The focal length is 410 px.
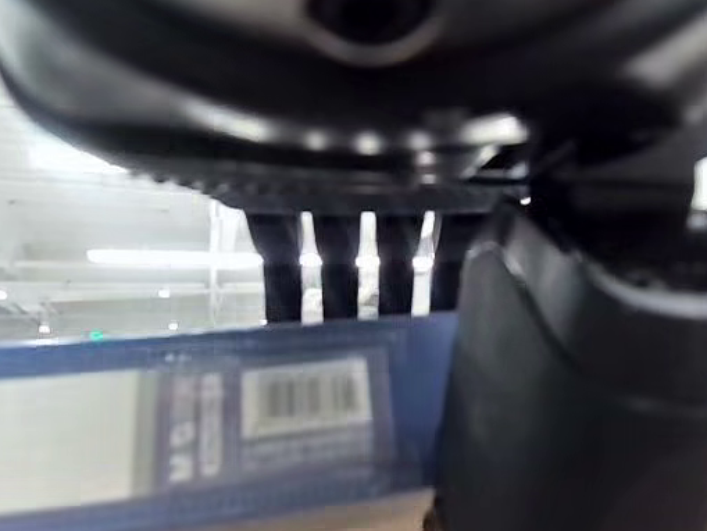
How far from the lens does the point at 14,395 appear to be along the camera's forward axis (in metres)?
0.07

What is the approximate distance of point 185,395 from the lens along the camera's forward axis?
0.07m

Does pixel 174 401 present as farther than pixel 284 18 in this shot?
Yes

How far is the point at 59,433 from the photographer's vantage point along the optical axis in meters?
0.07

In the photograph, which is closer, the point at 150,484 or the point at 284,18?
the point at 284,18

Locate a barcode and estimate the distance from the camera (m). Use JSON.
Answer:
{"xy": [307, 398], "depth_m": 0.076}

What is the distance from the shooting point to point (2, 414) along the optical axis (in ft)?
0.23

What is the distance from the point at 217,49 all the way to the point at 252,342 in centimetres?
5.0

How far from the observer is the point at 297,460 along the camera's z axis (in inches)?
2.82

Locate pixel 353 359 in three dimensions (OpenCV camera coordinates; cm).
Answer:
(0.0, 1.8, 7.9)

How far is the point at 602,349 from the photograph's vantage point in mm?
42

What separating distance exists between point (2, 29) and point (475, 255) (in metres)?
0.06

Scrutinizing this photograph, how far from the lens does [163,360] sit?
0.246 feet

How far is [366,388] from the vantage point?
0.08 meters

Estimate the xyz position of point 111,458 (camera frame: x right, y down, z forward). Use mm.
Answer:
(-40, 32, 69)

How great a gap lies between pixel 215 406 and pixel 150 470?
1.4 centimetres

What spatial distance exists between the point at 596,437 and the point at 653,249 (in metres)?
0.02

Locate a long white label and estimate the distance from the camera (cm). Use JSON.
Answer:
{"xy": [28, 448], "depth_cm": 6.8}
